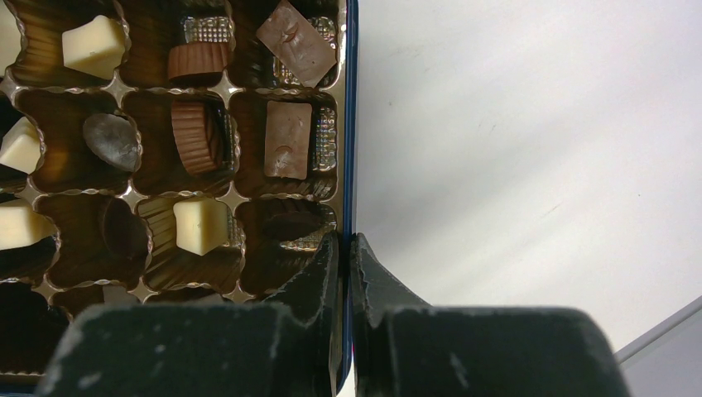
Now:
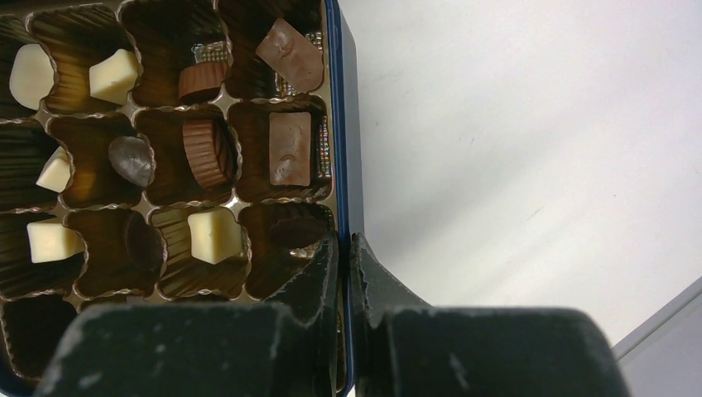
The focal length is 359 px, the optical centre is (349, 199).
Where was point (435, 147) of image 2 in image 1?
[450, 133]
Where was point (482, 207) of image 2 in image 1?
[494, 200]
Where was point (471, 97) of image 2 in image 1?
[495, 80]
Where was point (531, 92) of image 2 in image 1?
[560, 78]
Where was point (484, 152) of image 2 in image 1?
[503, 142]
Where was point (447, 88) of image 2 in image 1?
[469, 68]
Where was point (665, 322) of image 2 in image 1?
[669, 329]
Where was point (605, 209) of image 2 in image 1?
[624, 211]
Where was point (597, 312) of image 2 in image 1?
[601, 315]
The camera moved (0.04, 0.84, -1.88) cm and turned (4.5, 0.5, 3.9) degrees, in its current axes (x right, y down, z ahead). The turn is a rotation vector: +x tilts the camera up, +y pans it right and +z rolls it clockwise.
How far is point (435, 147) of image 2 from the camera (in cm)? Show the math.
Same point in image 1: (450, 133)
Lens distortion: small
Corrected for the turn = (450, 133) rotated by (-4.5, -0.5, -3.9) degrees = (442, 155)
Shift in y = 155 − 147 = 8 px, too small to triangulate
Depth by eye ≈ 27.2 cm
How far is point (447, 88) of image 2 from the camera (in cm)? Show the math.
Same point in image 1: (469, 68)
Lens distortion: small
Corrected for the turn = (469, 68) rotated by (-4.5, -0.5, -3.9) degrees = (455, 92)
Shift in x = 455 − 447 = 8 px, too small to triangulate
Depth by eye ≈ 26.8 cm
